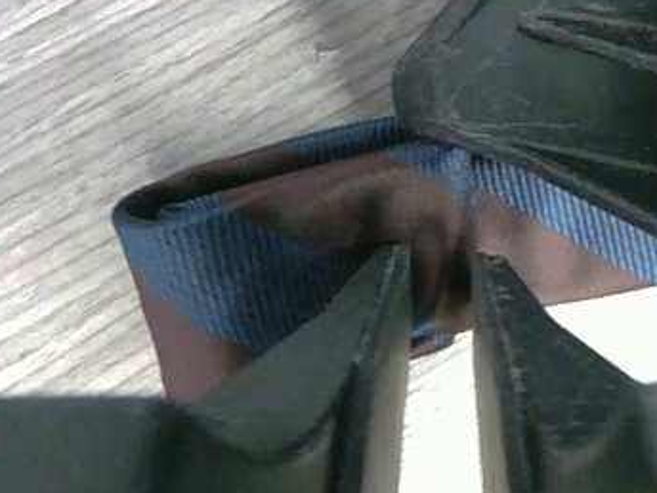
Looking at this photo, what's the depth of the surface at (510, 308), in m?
0.109 m.
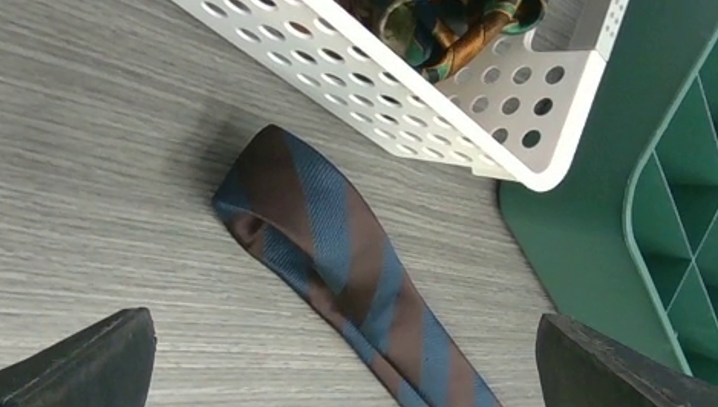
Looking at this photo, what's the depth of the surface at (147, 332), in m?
0.144 m.
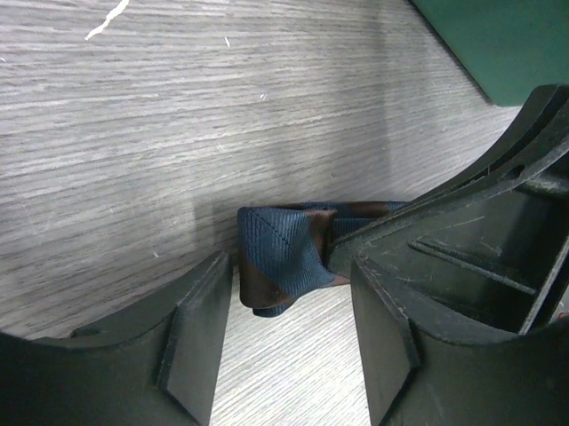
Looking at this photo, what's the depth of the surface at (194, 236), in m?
0.146 m.
